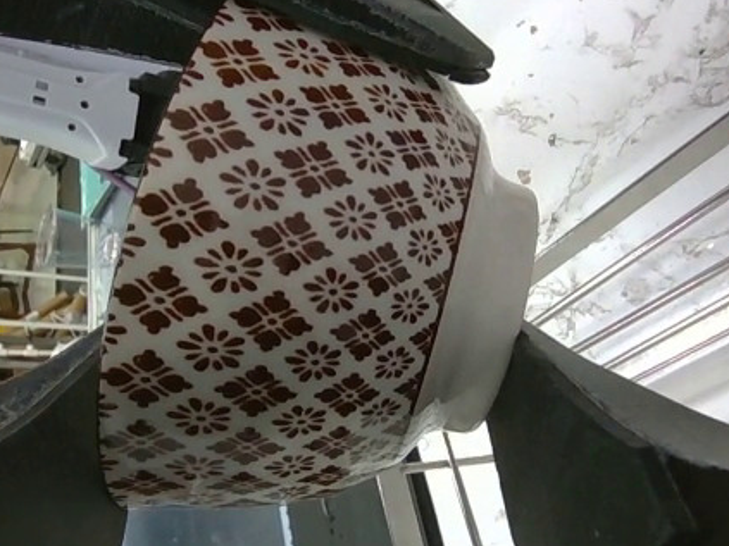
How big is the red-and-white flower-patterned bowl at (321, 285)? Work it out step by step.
Real size ≈ 7.9 cm
Opposite edges: (254, 501), (389, 63)
Size in the image = √((389 - 254)² + (501 - 63)²) = 458 px
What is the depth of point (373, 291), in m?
0.102
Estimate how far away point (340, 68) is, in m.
0.107
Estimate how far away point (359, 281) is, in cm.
10.1
